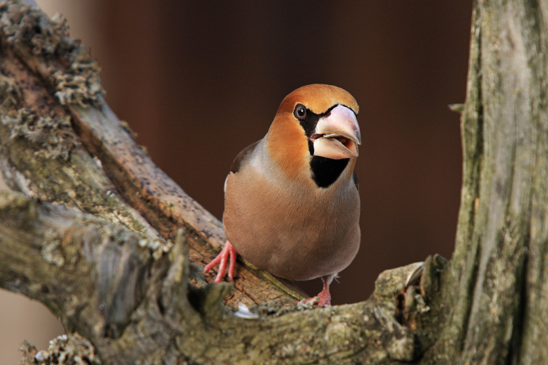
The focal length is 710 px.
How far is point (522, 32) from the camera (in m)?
0.222
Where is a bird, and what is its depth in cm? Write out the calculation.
Location: (297, 191)
Endpoints: (273, 274), (328, 86)
Size in pixels = sqrt((328 - 273)**2 + (274 - 86)**2) = 196 px
Real size ~ 9.3 cm
Distance = focal length * real size / size in pixels = 710 * 9.3 / 196 = 33.7 cm
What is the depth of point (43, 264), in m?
0.235
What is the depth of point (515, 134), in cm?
22.5
